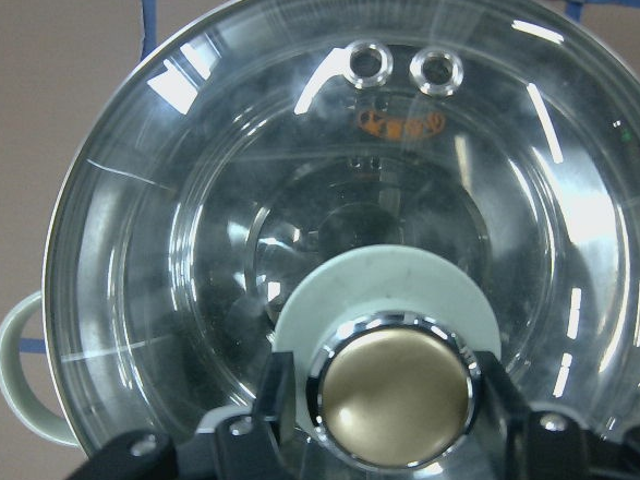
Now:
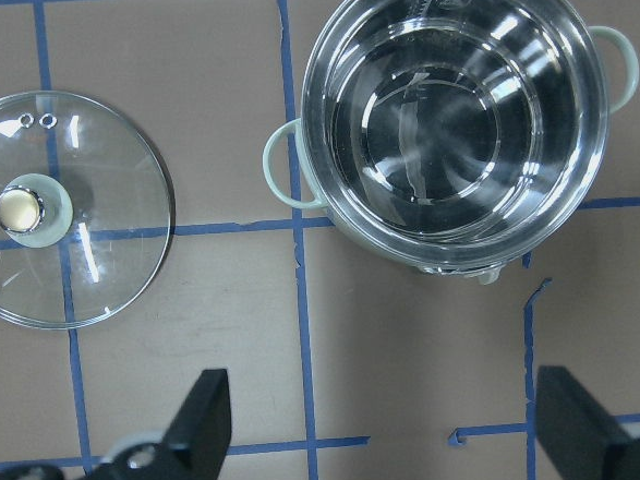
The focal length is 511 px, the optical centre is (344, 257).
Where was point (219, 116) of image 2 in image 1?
[31, 170]
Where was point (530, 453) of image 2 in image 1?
out of view
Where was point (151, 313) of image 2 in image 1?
out of view
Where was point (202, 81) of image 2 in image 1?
[3, 109]
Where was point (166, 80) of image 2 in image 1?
out of view
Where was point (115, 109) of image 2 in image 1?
out of view
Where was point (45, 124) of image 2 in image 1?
out of view
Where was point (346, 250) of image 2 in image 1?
hidden
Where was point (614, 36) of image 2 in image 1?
out of view
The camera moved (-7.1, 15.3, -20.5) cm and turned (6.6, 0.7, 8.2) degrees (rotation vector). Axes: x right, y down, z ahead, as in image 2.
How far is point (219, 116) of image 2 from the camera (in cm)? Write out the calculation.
Match in image 1: (31, 170)
Lens distortion: small
Without the rotation = (31, 170) rotated by (-6.6, -0.7, -8.2) degrees = (20, 275)
Shift in x = 20 - 219 = -199 px
Pixels from centre = 20 - 344 = -324 px
Depth = (focal length × move right - pixels from centre × move ahead) / shift = (511 × (-7.1) - (-324) × (-20.5)) / (-199) = (-3628.1 - 6642) / (-199) = -10270.1 / (-199) = 51.6 cm
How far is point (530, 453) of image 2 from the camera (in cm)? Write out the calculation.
Match in image 1: out of view, so can't triangulate
Depth by eye ≈ 56.1 cm
